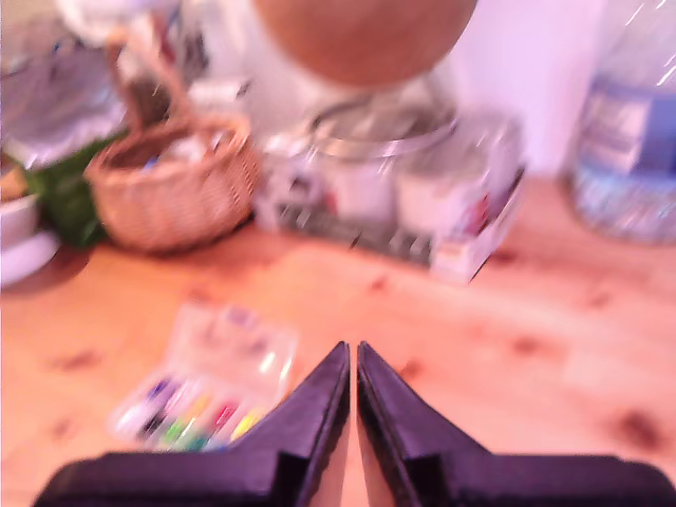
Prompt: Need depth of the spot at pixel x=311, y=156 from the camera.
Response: 54.1cm

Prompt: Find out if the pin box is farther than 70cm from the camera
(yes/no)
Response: No

